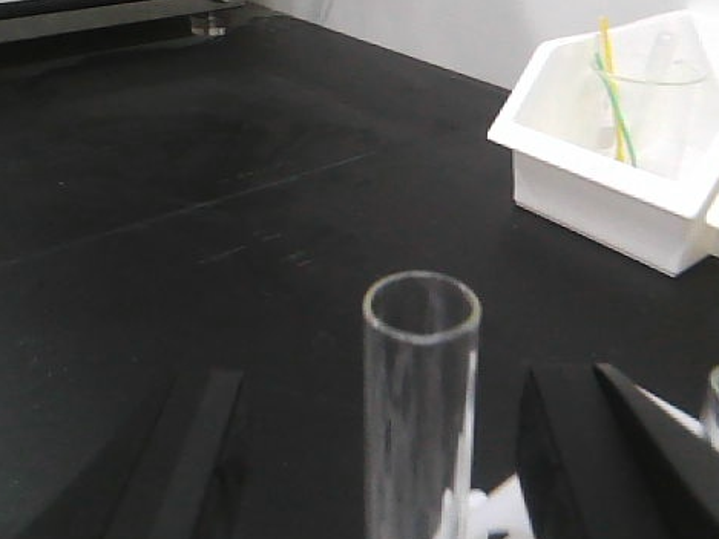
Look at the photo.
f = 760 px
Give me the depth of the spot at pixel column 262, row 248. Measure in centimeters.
49.5 cm
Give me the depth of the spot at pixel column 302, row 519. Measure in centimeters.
31.2 cm
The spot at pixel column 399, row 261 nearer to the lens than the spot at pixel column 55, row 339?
no
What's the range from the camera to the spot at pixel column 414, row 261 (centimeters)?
48.6 cm
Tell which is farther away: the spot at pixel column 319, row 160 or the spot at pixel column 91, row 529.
the spot at pixel column 319, row 160
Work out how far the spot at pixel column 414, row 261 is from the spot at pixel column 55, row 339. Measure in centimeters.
21.2 cm
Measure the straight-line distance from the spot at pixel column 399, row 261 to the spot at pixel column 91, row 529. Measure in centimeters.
40.9 cm
